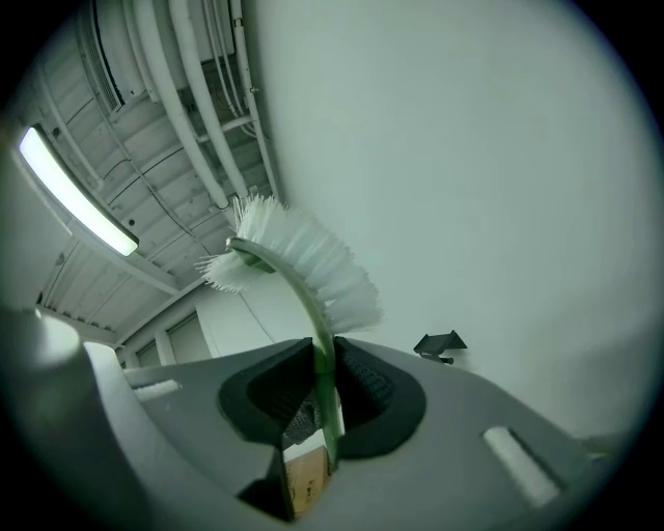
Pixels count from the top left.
### Distance of the spot at pixel 322,134 from the lens? In millimetres, please. Answer in a sentence.
Relative to the camera, the spot at pixel 322,134 sits at a depth of 495 millimetres.

### i need the depth for the spot at pixel 224,179
In millimetres, please. Answer in a sentence.
Seen from the camera, the spot at pixel 224,179 lies at a depth of 1073 millimetres.

### When you look at this photo, can you tell me which of the two, the spot at pixel 375,203 or the spot at pixel 187,226, is positioned farther away from the camera that took it? Answer in a sentence.
Between the spot at pixel 375,203 and the spot at pixel 187,226, the one lying at greater depth is the spot at pixel 187,226.

### Does the spot at pixel 466,298 sit beyond the 830 millimetres mark from the camera? Write 1 for yes and 0 for no.
0

### which is deeper the spot at pixel 465,183 or the spot at pixel 218,206
Answer in a sentence.
Comparing the spot at pixel 465,183 with the spot at pixel 218,206, the object at greater depth is the spot at pixel 218,206.

### Next, the distance between the spot at pixel 465,183 and the spot at pixel 375,203. In millimetres, please. Answer in a sentence.
The direct distance between the spot at pixel 465,183 and the spot at pixel 375,203 works out to 289 millimetres.

